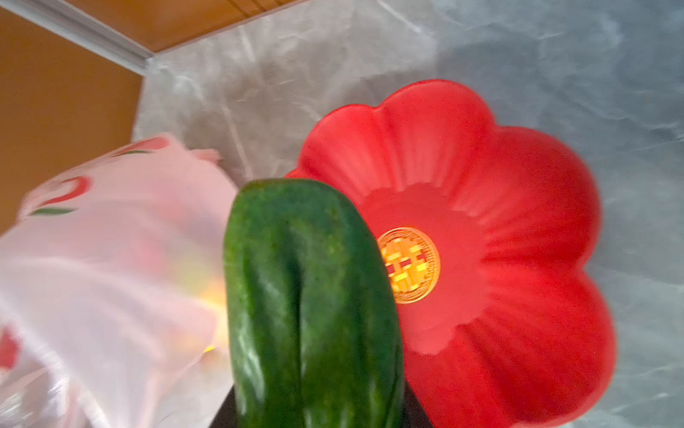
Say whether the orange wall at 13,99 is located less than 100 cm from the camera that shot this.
Yes.

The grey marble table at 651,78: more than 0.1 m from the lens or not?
Yes.

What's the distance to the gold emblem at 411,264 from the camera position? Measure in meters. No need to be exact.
0.25 m.

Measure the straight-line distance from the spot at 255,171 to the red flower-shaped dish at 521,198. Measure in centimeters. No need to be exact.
30 cm.

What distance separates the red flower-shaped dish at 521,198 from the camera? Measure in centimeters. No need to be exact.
20 cm.

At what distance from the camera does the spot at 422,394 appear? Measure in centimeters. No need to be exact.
21 cm.

